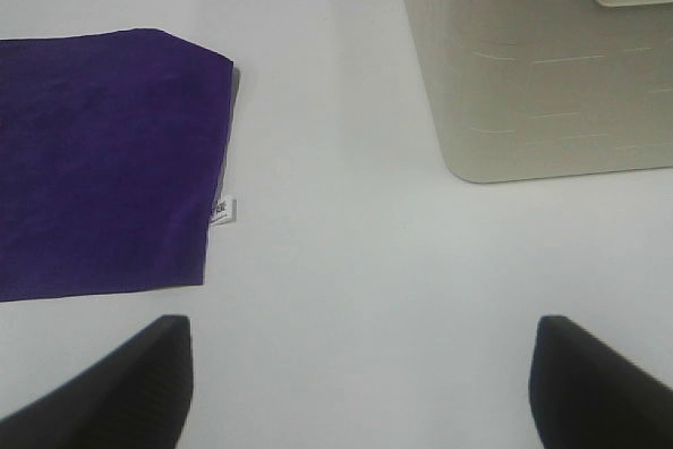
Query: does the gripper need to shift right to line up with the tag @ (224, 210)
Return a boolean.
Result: False
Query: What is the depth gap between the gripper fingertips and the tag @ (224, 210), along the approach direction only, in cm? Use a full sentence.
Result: Depth-wise, along the approach, the tag @ (224, 210) lies in front of the fingers by 32.8 cm.
